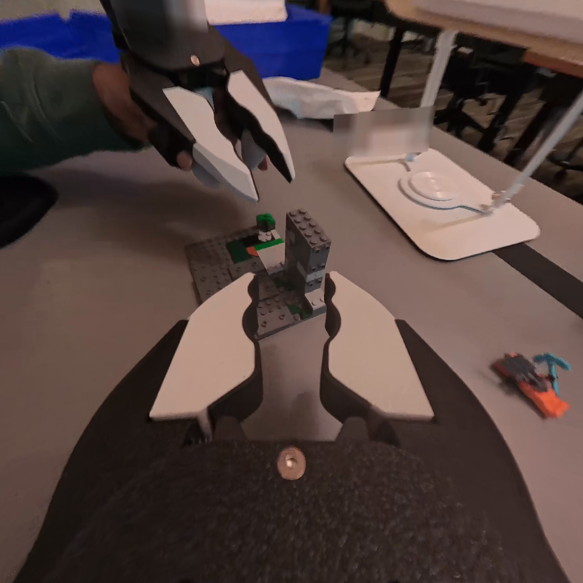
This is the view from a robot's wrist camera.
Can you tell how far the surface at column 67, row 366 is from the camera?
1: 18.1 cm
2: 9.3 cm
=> 1
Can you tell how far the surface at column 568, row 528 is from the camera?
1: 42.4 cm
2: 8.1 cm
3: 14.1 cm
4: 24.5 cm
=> 3
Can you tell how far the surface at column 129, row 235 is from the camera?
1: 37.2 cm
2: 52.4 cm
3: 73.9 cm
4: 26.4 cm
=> 4
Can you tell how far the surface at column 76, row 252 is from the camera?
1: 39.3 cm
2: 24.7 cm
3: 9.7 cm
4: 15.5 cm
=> 2
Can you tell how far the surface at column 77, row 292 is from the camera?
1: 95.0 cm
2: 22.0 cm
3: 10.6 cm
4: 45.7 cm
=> 2
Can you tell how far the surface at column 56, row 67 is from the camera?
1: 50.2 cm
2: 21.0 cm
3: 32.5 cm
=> 2
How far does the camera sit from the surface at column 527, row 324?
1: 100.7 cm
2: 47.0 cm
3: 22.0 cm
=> 3
